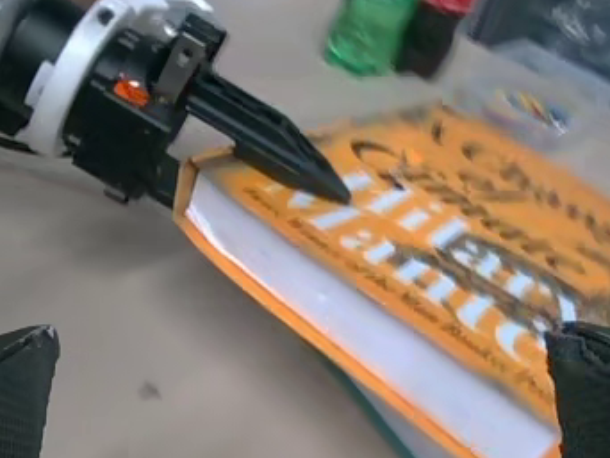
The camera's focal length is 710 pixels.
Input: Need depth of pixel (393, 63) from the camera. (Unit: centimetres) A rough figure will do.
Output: 60
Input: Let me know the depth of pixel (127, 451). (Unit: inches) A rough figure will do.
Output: 10
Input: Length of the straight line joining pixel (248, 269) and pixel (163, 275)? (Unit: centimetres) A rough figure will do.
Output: 9
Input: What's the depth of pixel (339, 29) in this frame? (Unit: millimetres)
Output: 577
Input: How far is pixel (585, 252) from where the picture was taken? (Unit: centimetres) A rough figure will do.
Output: 34
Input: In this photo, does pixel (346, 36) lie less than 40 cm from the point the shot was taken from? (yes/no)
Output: no
